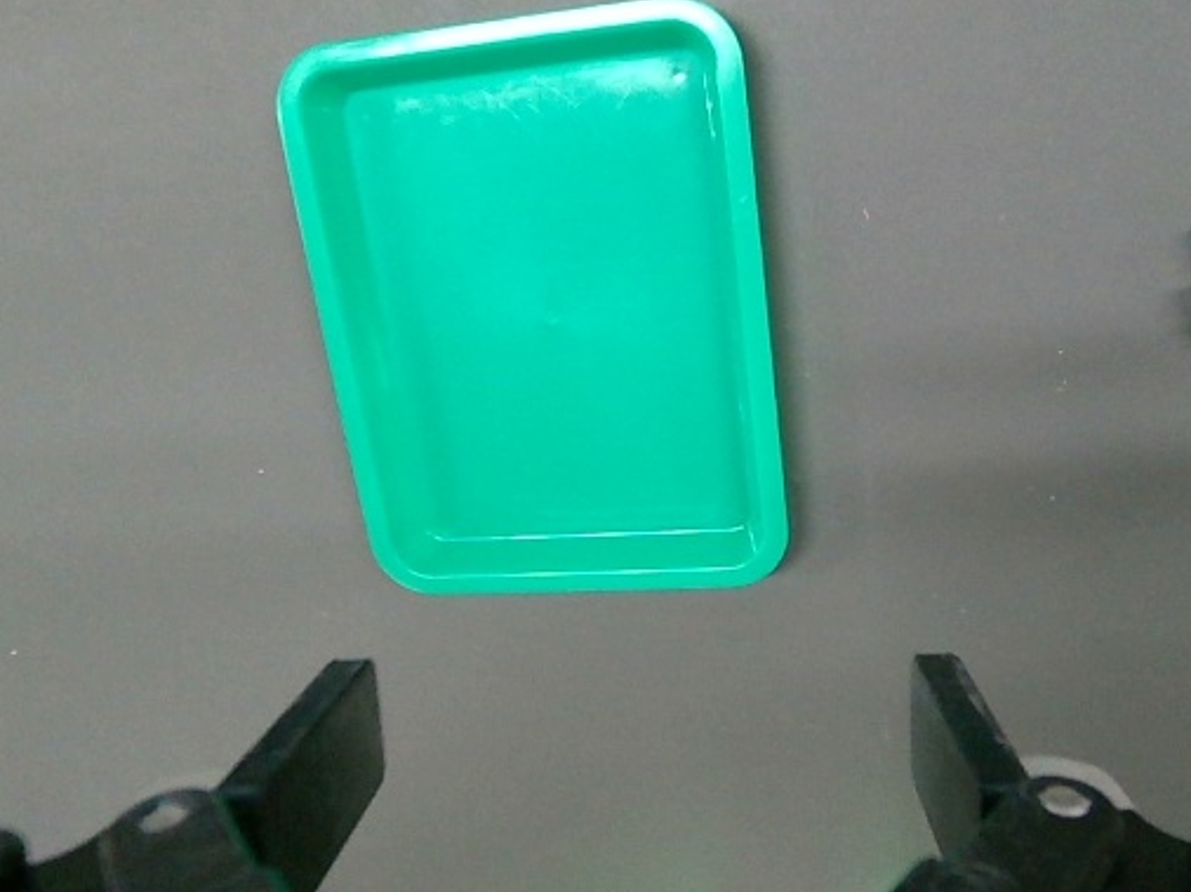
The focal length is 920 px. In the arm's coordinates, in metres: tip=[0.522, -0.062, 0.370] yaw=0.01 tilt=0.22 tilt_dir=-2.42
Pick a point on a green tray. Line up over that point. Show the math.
Green tray: at (754, 269)
Where the gripper would land: (796, 331)
Error right in the image ≈ -0.021 m
Error up in the image ≈ 0.040 m
Image right, in the arm's axes = (cos(yaw), sin(yaw)) = (cos(0.01), sin(0.01)) = (1.000, 0.010)
Image up, in the arm's axes = (-sin(yaw), cos(yaw)) = (-0.010, 1.000)
Move = error right × image right + error up × image up = -0.021 × (1.000, 0.010) + 0.040 × (-0.010, 1.000) = (-0.021, 0.040) m
New position = tip + move = (0.522, -0.062) + (-0.021, 0.040) = (0.501, -0.022) m
Distance to move = √((-0.021)² + 0.040²) = 0.045 m
Lined up before the move (within 0.02 m)? 0.045 ≥ 0.02, so no
